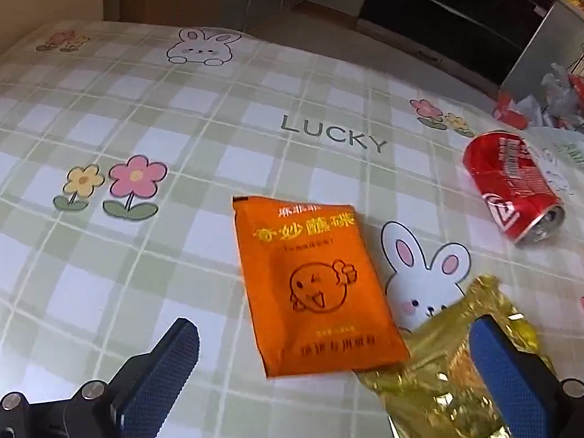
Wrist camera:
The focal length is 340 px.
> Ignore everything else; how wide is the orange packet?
0.072 metres
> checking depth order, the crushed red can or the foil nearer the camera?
the foil
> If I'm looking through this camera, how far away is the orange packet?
0.175 metres
